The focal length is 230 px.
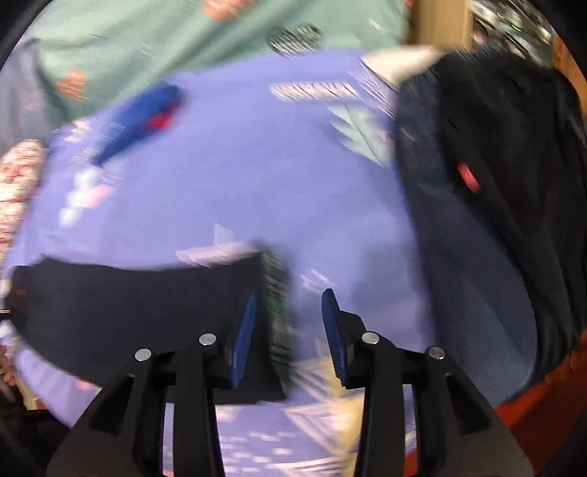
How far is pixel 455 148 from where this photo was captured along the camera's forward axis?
0.636 feet

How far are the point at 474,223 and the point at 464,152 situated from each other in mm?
80

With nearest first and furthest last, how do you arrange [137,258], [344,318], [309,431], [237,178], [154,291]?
1. [344,318]
2. [309,431]
3. [154,291]
4. [137,258]
5. [237,178]

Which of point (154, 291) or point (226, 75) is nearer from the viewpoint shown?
point (154, 291)

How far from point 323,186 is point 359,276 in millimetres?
120

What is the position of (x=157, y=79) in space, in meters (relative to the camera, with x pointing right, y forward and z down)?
(-0.403, 0.463, -0.487)

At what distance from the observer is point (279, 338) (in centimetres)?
16.9

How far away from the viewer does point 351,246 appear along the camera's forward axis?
21.4 cm

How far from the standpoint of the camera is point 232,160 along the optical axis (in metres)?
0.305

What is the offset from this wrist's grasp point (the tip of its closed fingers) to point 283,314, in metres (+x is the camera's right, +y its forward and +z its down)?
(-0.008, 0.053, 0.026)

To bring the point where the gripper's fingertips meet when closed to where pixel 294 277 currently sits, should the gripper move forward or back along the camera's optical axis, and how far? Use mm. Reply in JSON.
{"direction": "forward", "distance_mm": 73}

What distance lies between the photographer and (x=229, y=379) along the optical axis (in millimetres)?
64

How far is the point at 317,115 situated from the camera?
358mm

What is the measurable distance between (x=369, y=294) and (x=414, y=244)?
0.247 feet

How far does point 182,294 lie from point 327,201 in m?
0.182

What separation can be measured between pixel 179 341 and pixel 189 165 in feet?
0.841

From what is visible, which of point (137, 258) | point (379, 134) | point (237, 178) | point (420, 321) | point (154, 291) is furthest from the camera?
point (379, 134)

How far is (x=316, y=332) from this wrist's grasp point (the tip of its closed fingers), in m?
0.060

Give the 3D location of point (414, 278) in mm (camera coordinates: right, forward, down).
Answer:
(115, 186, 36)

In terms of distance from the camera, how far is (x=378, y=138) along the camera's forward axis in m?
0.320

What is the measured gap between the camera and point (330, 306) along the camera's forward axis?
0.324 ft

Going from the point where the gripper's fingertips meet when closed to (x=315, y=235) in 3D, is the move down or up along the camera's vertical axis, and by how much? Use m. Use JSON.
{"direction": "up", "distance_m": 0.041}

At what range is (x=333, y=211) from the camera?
241 mm

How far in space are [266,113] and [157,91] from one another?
0.279 m

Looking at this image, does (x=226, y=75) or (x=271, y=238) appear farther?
(x=226, y=75)

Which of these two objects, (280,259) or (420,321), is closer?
(420,321)

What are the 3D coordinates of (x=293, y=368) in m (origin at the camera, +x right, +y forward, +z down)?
(0.002, 0.155, 0.099)
